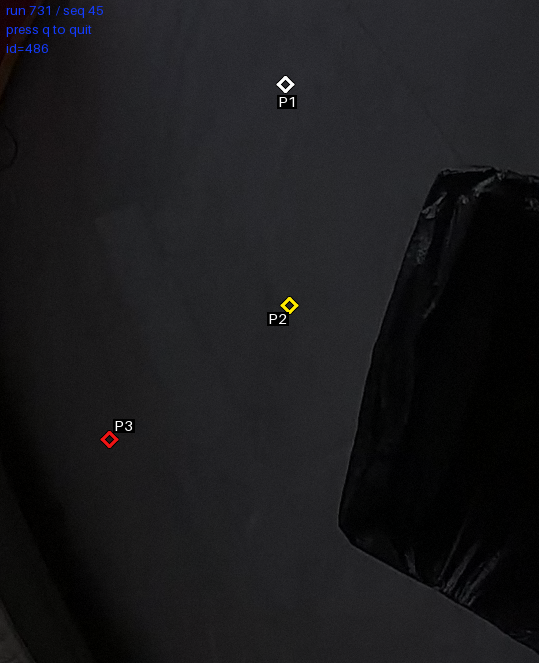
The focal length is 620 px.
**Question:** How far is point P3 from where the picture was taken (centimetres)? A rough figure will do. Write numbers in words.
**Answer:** one hundred twenty-six centimetres

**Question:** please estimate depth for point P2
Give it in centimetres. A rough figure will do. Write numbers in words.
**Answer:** eighty-six centimetres

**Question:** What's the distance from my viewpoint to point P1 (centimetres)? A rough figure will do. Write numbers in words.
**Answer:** eighty-three centimetres

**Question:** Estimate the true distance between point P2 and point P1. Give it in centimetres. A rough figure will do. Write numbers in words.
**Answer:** thirty-one centimetres

